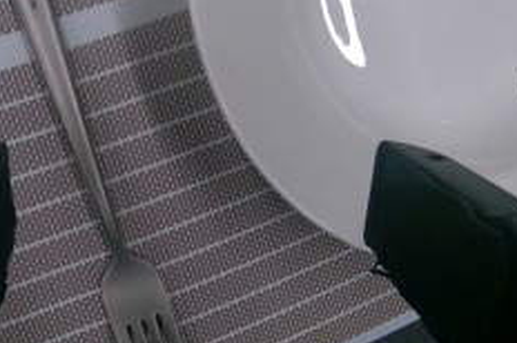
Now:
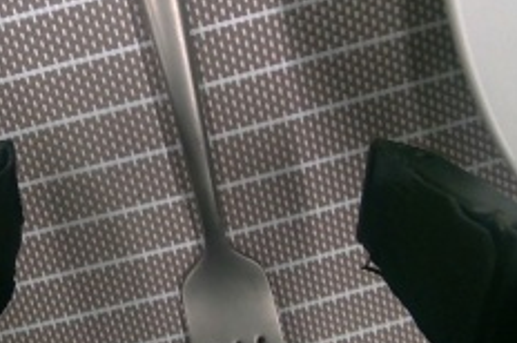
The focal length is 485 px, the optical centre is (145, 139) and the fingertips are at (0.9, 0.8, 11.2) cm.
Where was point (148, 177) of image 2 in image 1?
[69, 211]
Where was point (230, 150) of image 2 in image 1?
[122, 188]
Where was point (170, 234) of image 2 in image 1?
[88, 249]
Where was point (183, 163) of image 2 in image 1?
[91, 200]
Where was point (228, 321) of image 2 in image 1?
[134, 306]
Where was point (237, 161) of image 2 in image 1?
[127, 195]
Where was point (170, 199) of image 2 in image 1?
[86, 225]
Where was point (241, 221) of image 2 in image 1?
[135, 235]
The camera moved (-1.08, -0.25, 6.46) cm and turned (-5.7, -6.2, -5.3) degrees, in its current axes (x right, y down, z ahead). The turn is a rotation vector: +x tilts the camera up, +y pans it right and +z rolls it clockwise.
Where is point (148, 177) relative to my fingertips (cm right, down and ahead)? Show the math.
Same point in image 1: (69, 211)
Lens distortion: small
Without the rotation = (69, 211) rotated by (5.7, 6.2, 5.3) degrees = (119, 157)
Disparity in x = 119 - 148 = -29 px
Pixels from centre = 119 - 145 = -26 px
Depth = (focal length * move right - pixels from centre * move ahead) / disparity = (485 * (-1.08) - (-26) * 6.46) / (-29) = (-523.8 - (-167.96)) / (-29) = -355.84 / (-29) = 12.3 cm
Right of the camera = (x - centre x) * depth / focal length = (148 - 145) * 12.3 / 485 = 0.1 cm
Down from the camera = (y - centre y) * depth / focal length = (177 - 139) * 12.3 / 485 = 1.0 cm
From the fingertips = (right, down, depth) - fingertips = (0.1, 1.0, 12.3) - (0.9, 0.8, 11.2) = (-0.8, 0.2, 1.1) cm
If I closed now, would that point be between the fingertips? maybe
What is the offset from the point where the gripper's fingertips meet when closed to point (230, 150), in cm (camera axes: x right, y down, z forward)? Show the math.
Same point in image 1: (122, 188)
Lens distortion: small
Without the rotation = (122, 188) rotated by (5.7, 6.2, 5.3) degrees = (172, 140)
Disparity in x = 172 - 230 = -58 px
Pixels from centre = 172 - 145 = 27 px
Depth = (focal length * move right - pixels from centre * move ahead) / disparity = (485 * (-1.08) - 27 * 6.46) / (-58) = (-523.8 - 174.42) / (-58) = -698.22 / (-58) = 12.0 cm
Right of the camera = (x - centre x) * depth / focal length = (230 - 145) * 12.0 / 485 = 2.1 cm
Down from the camera = (y - centre y) * depth / focal length = (150 - 139) * 12.0 / 485 = 0.3 cm
From the fingertips = (right, down, depth) - fingertips = (2.1, 0.3, 12.0) - (0.9, 0.8, 11.2) = (1.2, -0.5, 0.8) cm
If I closed now, would that point be between the fingertips? maybe
